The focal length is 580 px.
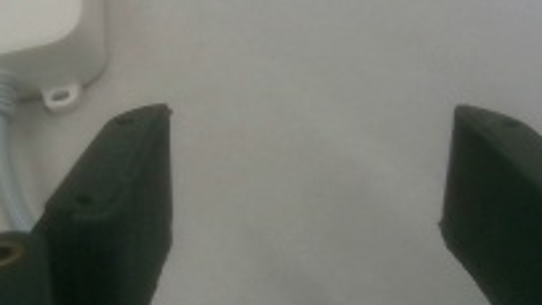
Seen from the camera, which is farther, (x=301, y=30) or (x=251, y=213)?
(x=301, y=30)

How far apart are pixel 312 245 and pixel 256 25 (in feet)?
0.30

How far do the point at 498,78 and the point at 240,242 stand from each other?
0.11 metres

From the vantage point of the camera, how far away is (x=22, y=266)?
2.66 inches

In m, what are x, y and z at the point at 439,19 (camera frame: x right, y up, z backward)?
(0.064, 0.051, -0.217)

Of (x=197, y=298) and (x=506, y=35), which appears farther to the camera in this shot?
(x=506, y=35)

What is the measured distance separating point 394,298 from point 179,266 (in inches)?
2.58

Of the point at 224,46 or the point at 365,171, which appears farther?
the point at 224,46

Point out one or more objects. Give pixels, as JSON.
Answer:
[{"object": "cable", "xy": [9, 176]}]

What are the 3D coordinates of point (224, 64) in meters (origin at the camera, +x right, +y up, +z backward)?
(-0.018, 0.033, -0.216)

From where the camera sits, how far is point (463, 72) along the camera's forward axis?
0.20 meters

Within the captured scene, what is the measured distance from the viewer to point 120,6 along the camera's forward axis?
235mm

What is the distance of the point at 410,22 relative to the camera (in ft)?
0.71

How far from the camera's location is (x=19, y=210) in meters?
0.18

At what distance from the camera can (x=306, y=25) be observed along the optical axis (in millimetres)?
222

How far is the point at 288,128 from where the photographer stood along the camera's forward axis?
0.20m

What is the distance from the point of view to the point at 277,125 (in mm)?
202
